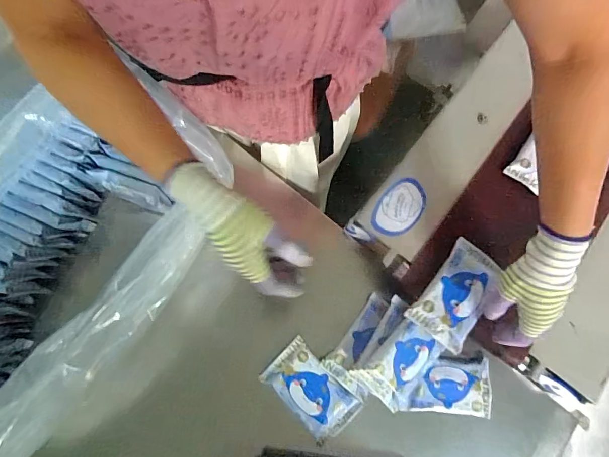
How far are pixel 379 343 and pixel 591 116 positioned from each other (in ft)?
1.219

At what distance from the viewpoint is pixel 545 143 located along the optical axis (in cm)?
35.9

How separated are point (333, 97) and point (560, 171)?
0.280 metres

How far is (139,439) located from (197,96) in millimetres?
646

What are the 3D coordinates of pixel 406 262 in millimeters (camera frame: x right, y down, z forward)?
(151, 50, 522)

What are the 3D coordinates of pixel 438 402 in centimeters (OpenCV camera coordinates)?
(20.3, 26.3, 53.3)

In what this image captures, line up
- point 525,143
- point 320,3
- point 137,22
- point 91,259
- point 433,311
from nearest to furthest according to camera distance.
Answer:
point 320,3
point 137,22
point 433,311
point 525,143
point 91,259

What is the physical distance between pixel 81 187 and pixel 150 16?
1.146 feet

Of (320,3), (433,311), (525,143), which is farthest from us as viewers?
(525,143)

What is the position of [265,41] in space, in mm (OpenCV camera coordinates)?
(-33, -158, 298)

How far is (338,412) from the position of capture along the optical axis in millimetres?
524

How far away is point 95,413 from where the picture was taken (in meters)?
0.618

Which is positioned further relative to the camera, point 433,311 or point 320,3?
point 433,311

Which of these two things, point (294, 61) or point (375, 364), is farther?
point (375, 364)

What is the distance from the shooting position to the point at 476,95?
1.938 ft

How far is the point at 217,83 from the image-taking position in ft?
1.463

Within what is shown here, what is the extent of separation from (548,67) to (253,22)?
27.0cm

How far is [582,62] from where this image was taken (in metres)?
0.302

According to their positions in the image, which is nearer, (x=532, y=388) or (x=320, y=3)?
(x=320, y=3)

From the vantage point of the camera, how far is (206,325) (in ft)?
2.755

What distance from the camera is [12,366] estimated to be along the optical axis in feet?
1.650

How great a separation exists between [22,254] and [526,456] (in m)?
0.801

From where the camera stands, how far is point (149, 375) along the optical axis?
28.39 inches
